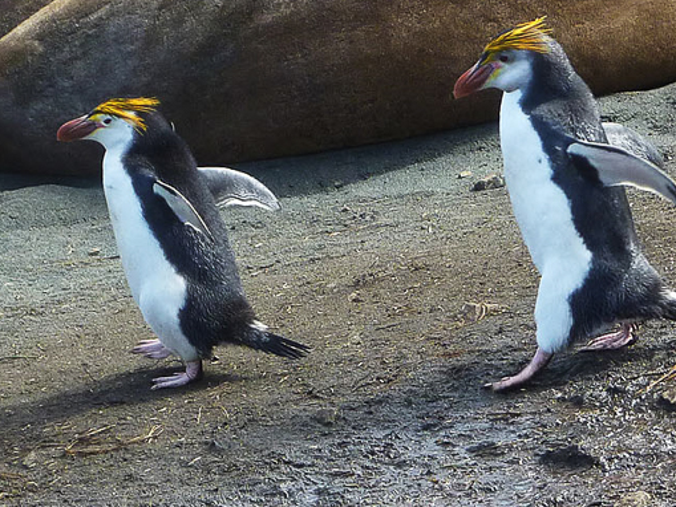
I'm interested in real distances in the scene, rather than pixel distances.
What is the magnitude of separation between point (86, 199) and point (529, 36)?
2435mm

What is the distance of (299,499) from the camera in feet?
10.5

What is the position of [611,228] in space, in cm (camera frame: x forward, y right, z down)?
(359, 65, -6)

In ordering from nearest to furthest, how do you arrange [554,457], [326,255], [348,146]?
[554,457], [326,255], [348,146]

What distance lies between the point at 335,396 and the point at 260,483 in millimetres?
432

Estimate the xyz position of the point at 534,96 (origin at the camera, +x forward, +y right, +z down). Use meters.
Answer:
(3.79, 0.49, -0.39)

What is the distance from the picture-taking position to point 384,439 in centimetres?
338

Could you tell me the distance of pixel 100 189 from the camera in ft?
19.2

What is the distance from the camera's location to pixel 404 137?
574 cm

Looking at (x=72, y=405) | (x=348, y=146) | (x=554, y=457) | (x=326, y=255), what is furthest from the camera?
(x=348, y=146)

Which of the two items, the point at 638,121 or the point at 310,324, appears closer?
the point at 310,324

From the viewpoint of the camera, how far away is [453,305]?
4.13m

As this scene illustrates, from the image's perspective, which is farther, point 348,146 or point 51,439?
point 348,146

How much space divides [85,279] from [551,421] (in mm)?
2174

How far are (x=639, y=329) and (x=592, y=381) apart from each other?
0.36 metres

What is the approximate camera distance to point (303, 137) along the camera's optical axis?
18.7ft

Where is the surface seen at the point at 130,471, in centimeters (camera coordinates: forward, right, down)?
(345, -45, 48)

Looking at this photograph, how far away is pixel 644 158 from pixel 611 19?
176 cm

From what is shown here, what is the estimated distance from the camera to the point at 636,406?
10.9 feet

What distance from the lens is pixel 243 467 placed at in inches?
133

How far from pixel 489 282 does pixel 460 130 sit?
1.53 metres

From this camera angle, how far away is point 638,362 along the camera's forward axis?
3544 millimetres
